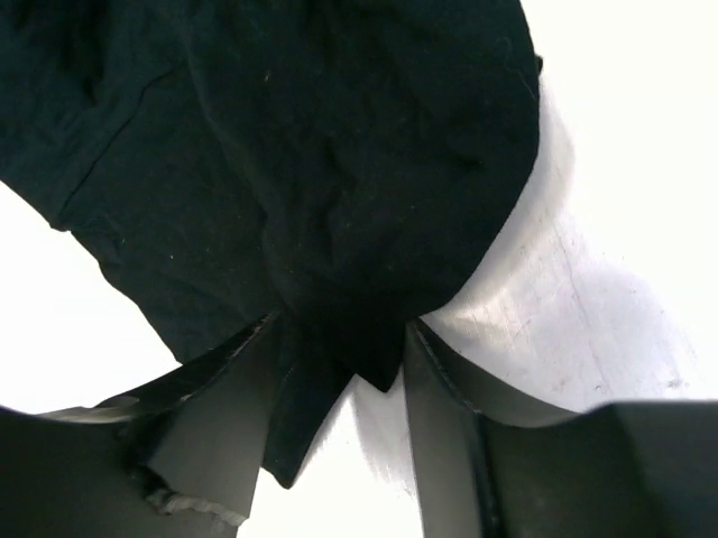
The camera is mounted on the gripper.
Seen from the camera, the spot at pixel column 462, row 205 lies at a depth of 5.2 in.
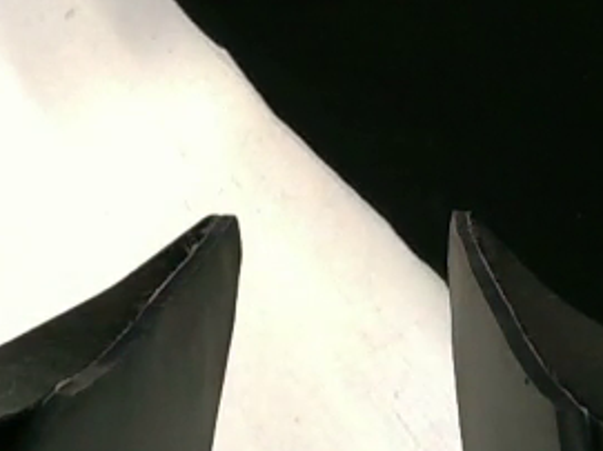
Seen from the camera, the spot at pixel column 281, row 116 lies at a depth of 14.1 in.
